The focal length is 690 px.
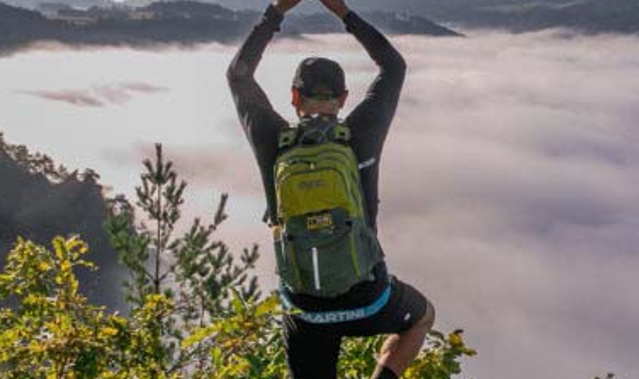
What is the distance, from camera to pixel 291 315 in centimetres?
448

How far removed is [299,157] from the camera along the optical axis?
4.15m

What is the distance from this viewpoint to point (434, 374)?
6.51m

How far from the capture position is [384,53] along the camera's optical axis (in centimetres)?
467

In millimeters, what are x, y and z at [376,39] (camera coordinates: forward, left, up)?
(4683, -400, 1026)

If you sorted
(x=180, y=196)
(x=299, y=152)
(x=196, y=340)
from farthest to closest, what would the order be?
(x=180, y=196) → (x=196, y=340) → (x=299, y=152)

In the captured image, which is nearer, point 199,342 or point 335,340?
point 335,340

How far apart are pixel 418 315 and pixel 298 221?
1189mm

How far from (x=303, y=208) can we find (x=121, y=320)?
3458mm

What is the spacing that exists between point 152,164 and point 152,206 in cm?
107

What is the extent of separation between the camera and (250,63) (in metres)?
4.64

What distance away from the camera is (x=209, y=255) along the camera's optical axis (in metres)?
16.0

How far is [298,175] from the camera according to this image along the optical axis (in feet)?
13.5

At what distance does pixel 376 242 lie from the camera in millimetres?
4347

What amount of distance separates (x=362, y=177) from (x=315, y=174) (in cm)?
40

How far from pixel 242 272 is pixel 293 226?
13899 mm

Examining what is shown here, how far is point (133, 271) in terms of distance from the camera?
1278 cm

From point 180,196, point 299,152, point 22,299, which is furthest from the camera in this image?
point 180,196

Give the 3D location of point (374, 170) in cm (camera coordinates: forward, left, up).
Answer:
(439, -36, 12)

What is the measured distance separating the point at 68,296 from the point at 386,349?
300 cm

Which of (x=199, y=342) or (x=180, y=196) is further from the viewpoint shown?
(x=180, y=196)

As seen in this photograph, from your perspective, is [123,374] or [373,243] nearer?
[373,243]

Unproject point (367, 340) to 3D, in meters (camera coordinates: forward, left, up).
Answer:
(6.97, -0.51, -1.53)
